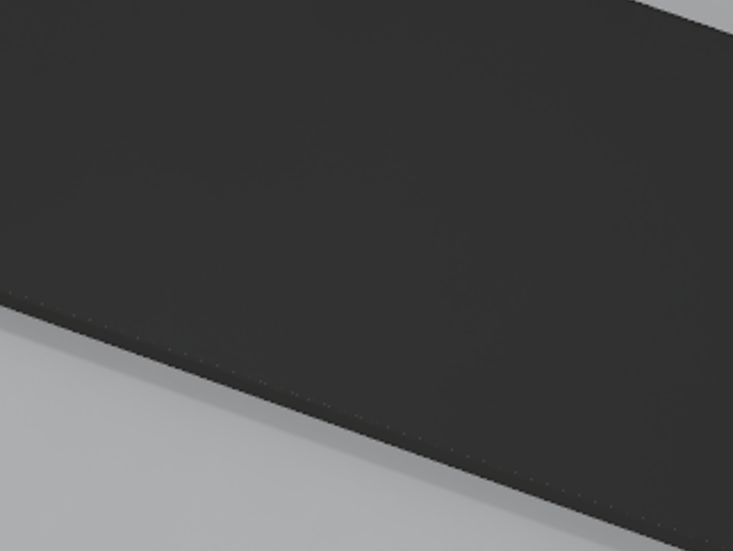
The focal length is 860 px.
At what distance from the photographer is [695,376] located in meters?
0.14

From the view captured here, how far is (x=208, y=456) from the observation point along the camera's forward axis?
0.13 m

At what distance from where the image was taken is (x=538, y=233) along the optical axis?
0.14 metres

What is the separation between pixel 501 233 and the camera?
0.14 metres

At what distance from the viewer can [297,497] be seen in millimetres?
130

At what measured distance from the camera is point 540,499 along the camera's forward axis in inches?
5.37

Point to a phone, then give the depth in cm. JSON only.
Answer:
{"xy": [440, 201], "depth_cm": 13.4}
